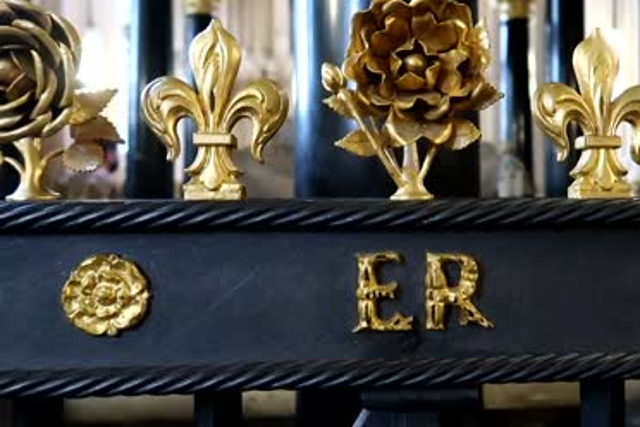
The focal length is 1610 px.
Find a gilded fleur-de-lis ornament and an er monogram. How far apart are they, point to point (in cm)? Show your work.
Gilded fleur-de-lis ornament: at (214, 114), depth ≈ 137.4 cm
Er monogram: at (432, 291), depth ≈ 137.1 cm
Offset in the image plane ≈ 24.0 cm
Depth offset = 137.4 − 137.1 = 0.3 cm
Total distance = √(offset in the image plane² + depth offset²) = √(24.0² + 0.3²) = 24.0 cm
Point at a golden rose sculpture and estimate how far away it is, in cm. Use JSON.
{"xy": [412, 83], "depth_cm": 135.8}
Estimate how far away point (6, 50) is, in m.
1.344
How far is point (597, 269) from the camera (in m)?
1.396
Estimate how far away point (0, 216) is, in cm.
133.1
